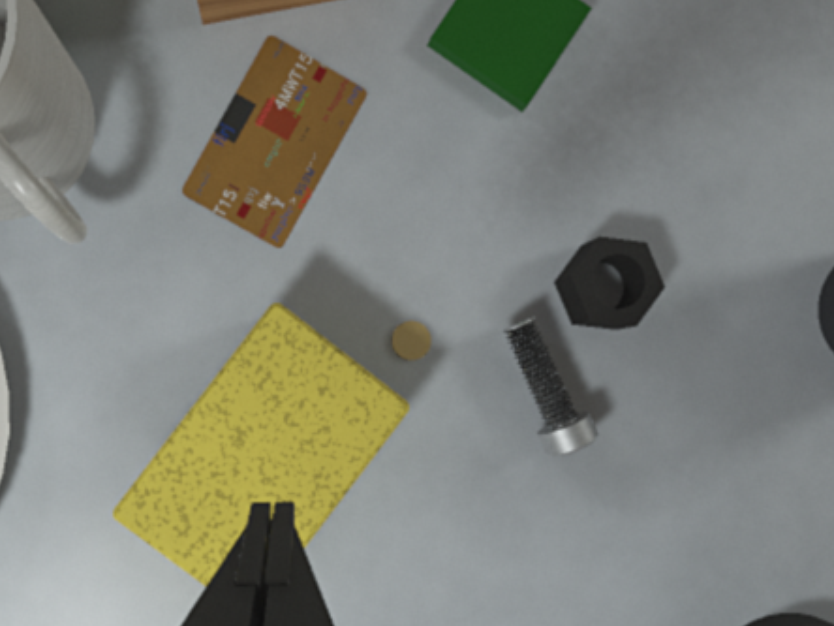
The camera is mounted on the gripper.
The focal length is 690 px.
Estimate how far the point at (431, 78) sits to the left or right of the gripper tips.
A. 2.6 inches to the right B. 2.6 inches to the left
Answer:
A. 2.6 inches to the right
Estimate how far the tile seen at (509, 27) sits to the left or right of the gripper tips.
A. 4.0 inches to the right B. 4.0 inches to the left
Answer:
A. 4.0 inches to the right
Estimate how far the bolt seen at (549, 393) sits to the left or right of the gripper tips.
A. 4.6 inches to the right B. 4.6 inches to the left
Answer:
A. 4.6 inches to the right
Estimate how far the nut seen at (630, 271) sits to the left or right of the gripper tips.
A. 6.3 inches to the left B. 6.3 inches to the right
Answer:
B. 6.3 inches to the right
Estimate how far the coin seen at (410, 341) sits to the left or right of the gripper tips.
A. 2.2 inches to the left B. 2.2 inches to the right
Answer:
B. 2.2 inches to the right
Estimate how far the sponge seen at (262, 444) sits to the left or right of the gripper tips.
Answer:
0.4 inches to the left.
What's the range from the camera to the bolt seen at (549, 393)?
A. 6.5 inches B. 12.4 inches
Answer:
B. 12.4 inches
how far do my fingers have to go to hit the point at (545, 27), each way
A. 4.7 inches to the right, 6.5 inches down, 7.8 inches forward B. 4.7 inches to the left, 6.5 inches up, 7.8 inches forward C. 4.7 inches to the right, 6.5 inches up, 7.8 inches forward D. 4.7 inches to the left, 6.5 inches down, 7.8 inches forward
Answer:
C. 4.7 inches to the right, 6.5 inches up, 7.8 inches forward
